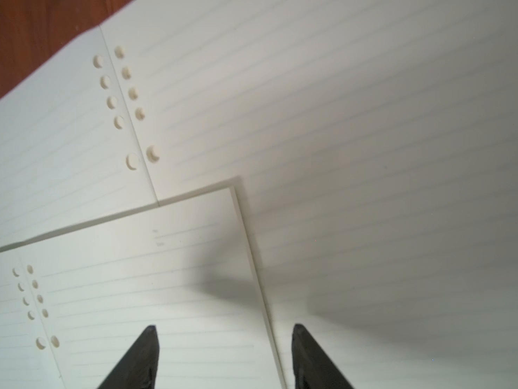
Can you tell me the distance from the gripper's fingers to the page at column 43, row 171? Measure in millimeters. Around 137 millimeters, I'd say.
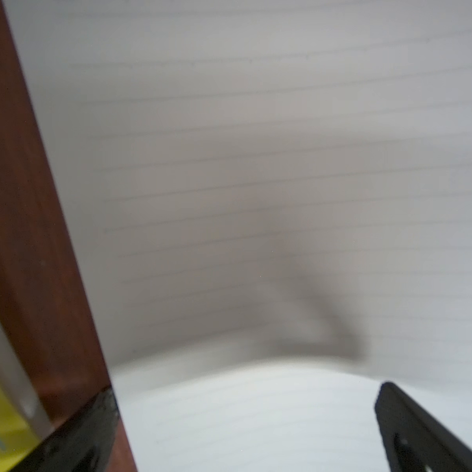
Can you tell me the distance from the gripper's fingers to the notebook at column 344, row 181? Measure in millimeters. Around 75 millimeters, I'd say.
